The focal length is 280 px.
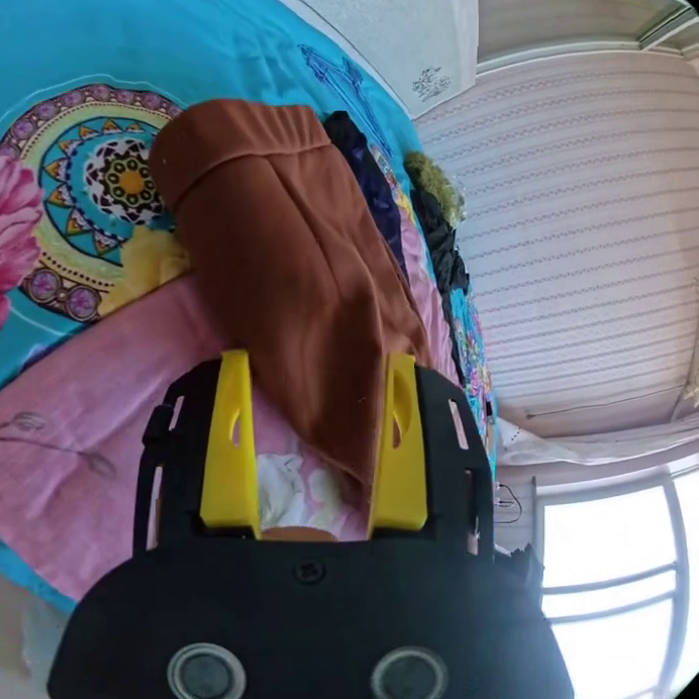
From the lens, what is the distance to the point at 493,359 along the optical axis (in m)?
2.167

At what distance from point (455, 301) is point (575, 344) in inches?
57.12

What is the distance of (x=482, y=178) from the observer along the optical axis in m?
1.539

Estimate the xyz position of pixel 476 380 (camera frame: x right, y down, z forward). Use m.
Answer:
(0.631, 0.151, 1.343)

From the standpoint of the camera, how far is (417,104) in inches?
47.56

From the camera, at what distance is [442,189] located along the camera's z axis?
104.9cm

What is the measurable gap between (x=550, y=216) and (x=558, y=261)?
1.001 feet

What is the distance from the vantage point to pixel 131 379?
121 mm

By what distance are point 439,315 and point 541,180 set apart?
1498 mm

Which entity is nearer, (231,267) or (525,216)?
(231,267)

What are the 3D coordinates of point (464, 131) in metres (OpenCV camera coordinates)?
(0.759, -1.356, 1.413)

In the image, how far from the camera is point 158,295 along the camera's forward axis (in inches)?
5.54

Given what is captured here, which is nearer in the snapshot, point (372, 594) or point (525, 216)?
point (372, 594)

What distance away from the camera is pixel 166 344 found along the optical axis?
0.463 feet

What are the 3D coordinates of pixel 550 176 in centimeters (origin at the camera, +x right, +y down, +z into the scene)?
(128.8, -106.5, 134.5)

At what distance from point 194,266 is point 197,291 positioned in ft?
0.055

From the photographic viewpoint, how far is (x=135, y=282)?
0.130 metres

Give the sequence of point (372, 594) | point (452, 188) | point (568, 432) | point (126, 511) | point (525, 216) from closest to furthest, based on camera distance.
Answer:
1. point (372, 594)
2. point (126, 511)
3. point (452, 188)
4. point (525, 216)
5. point (568, 432)

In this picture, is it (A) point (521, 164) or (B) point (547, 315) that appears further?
(B) point (547, 315)

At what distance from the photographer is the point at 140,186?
0.445 feet

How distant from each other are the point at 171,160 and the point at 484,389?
1.803 metres

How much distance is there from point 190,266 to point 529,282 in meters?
2.153

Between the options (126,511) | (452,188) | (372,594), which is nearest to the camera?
(372,594)
